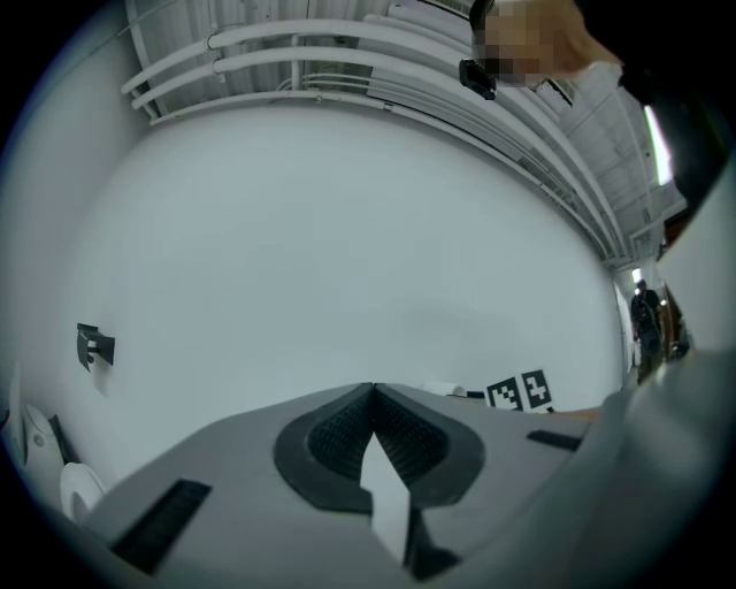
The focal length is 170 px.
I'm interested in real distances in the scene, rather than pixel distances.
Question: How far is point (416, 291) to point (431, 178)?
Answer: It comes to 563 millimetres.

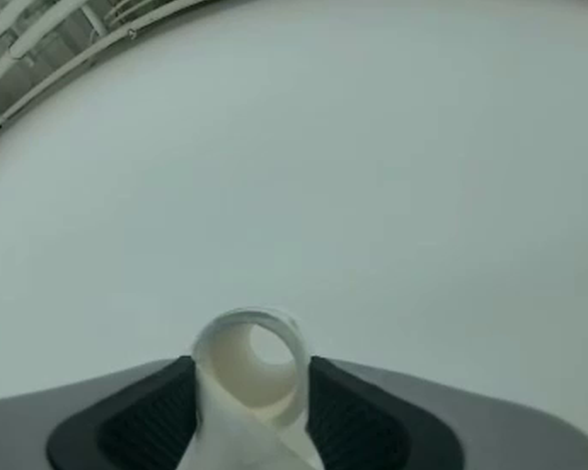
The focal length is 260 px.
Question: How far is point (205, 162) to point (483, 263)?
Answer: It comes to 376 millimetres.

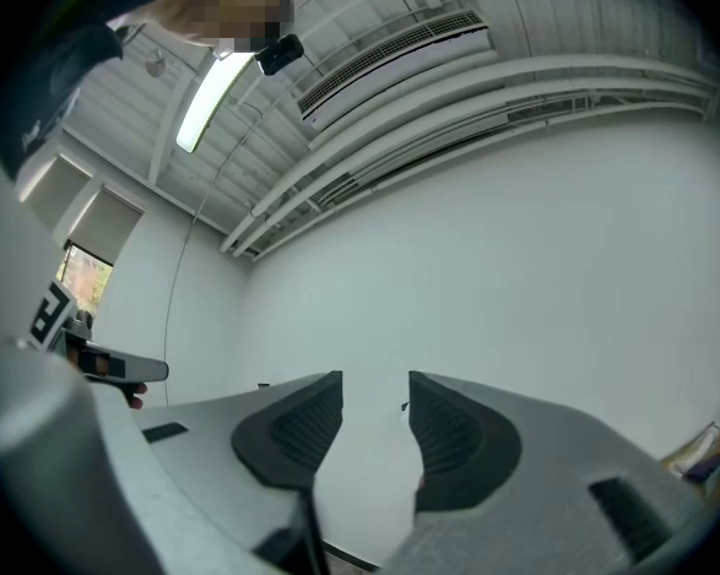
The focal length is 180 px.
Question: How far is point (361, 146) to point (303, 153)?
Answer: It comes to 618 millimetres.

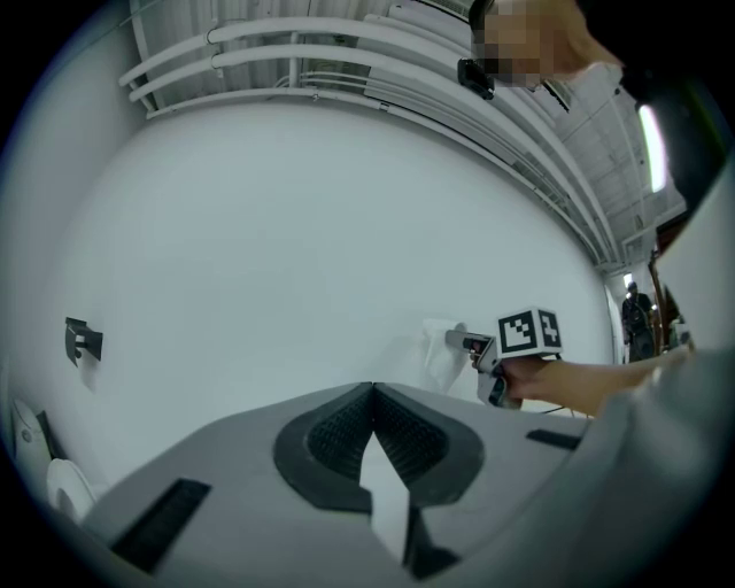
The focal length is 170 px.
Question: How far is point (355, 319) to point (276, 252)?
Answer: It comes to 278 millimetres.

